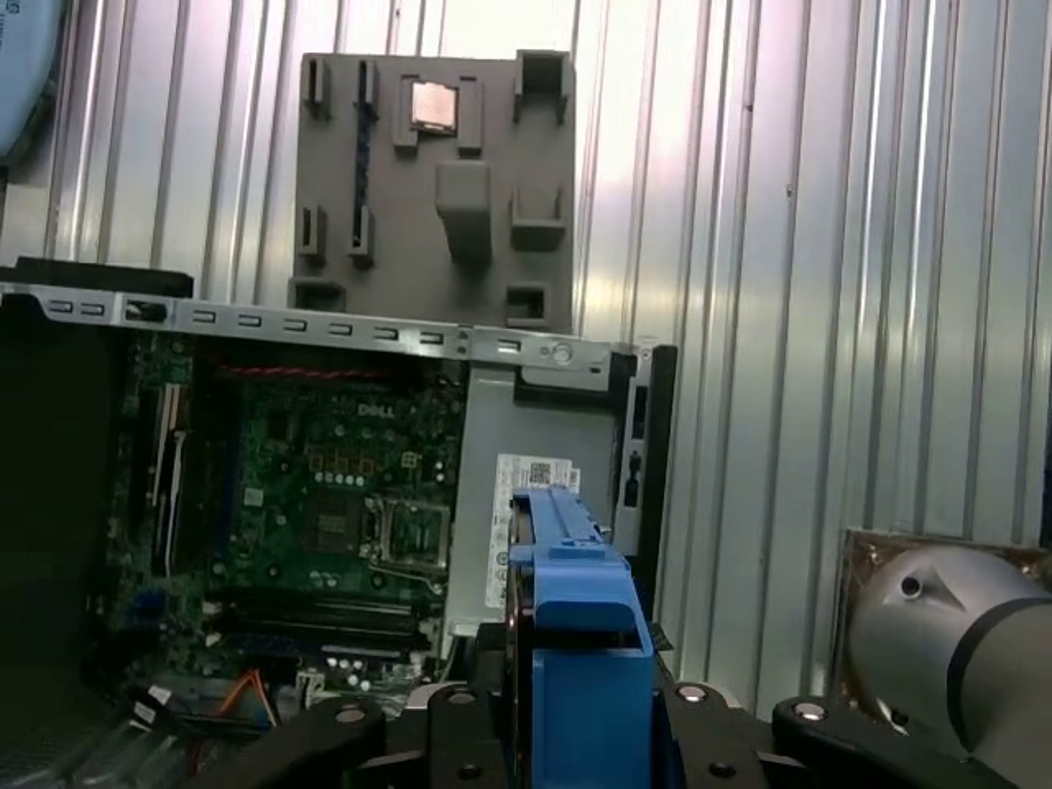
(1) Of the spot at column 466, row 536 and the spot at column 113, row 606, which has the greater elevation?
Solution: the spot at column 466, row 536
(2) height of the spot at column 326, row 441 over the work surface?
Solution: about 2.0 cm
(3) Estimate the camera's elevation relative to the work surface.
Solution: about 49.3 cm
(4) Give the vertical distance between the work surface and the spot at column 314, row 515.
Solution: about 1.9 cm
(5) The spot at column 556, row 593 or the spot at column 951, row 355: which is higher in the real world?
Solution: the spot at column 556, row 593
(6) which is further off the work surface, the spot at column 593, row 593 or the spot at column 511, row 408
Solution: the spot at column 593, row 593
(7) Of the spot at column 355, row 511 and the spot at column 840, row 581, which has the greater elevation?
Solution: the spot at column 355, row 511
